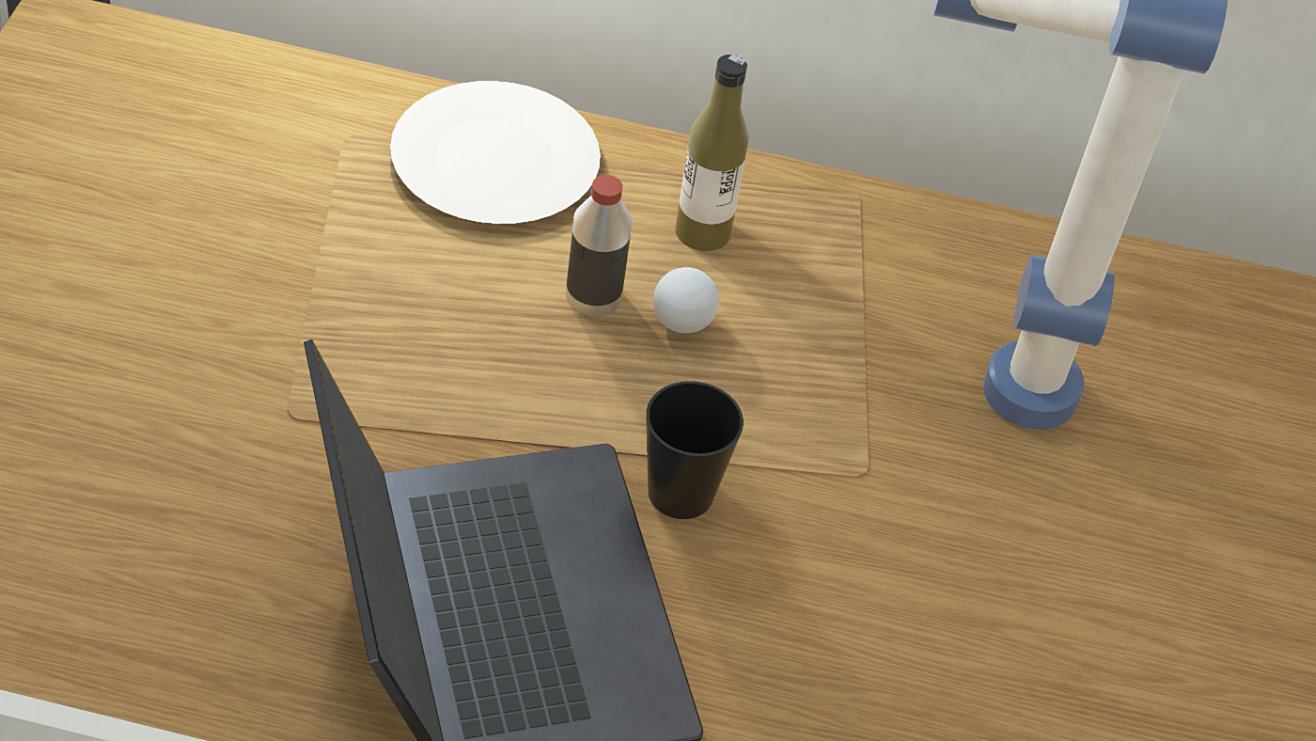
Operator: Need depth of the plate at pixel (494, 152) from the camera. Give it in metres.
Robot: 2.33
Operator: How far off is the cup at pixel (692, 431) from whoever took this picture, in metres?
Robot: 2.03
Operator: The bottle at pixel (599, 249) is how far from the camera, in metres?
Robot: 2.12
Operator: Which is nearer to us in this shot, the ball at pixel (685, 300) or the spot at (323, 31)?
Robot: ball at pixel (685, 300)
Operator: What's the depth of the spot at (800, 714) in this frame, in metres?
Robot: 1.90
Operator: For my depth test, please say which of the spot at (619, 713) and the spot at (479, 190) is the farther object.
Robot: spot at (479, 190)
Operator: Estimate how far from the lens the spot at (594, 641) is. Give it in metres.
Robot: 1.91
